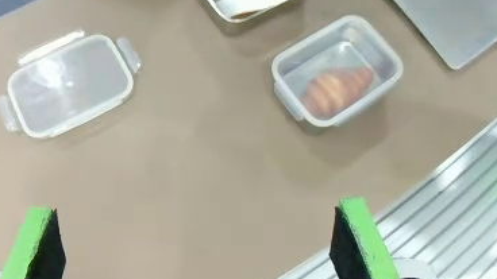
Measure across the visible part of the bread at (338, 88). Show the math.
True span: about 6.3 cm
Opposite edges: (327, 71), (349, 105)
Span in the image = sqrt((349 - 327)^2 + (105 - 71)^2) = 40 px
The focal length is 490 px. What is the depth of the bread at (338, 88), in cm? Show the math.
Depth = focal length * true span / span in the image = 490 * 6.3 / 40 = 77.2 cm
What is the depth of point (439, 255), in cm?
76.4
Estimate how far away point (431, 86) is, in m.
0.767
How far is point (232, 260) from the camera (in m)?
0.636
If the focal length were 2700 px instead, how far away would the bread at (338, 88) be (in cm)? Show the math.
Depth = focal length * true span / span in the image = 2700 * 6.3 / 40 = 425.2 cm
